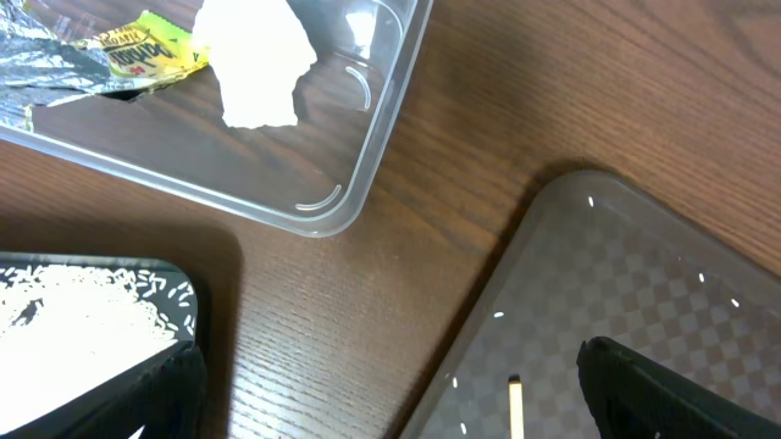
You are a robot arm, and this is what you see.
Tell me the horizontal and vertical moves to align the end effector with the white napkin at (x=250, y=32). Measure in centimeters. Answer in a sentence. Go 8.0 cm to the left and 7.0 cm up.
